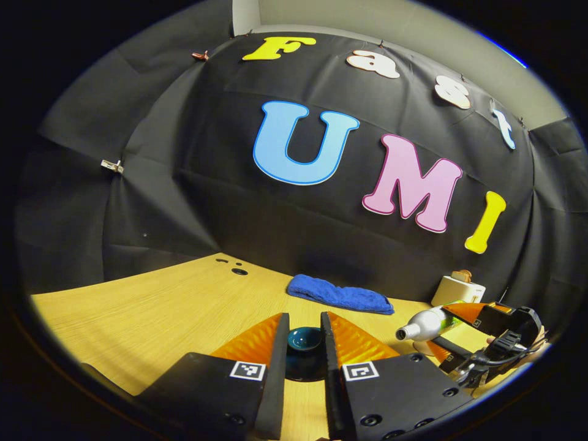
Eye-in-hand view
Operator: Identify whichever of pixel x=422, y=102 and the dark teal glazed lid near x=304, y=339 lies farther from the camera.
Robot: pixel x=422, y=102
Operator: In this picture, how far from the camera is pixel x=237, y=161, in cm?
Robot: 61.1 cm
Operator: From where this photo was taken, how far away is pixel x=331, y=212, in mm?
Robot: 613 mm
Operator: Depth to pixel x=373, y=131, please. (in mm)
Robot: 570 mm
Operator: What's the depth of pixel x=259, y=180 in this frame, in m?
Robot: 0.620 m
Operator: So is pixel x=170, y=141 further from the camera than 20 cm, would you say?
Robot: yes
